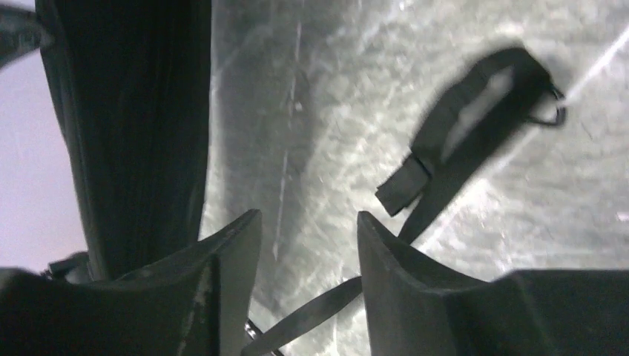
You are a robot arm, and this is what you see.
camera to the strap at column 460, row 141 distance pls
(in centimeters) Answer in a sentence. The camera is separated from the strap at column 460, row 141 by 17.0 centimeters.
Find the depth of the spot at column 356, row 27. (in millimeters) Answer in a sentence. From the viewpoint of this photo, the spot at column 356, row 27 is 207 millimeters away.
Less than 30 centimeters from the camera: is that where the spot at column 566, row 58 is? Yes
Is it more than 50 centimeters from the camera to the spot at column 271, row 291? No
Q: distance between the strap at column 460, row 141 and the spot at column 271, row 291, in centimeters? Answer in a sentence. Taking depth into account, the strap at column 460, row 141 and the spot at column 271, row 291 are 24.4 centimeters apart.
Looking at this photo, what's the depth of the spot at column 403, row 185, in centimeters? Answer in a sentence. Measured from the camera, the spot at column 403, row 185 is 20.0 centimeters away.
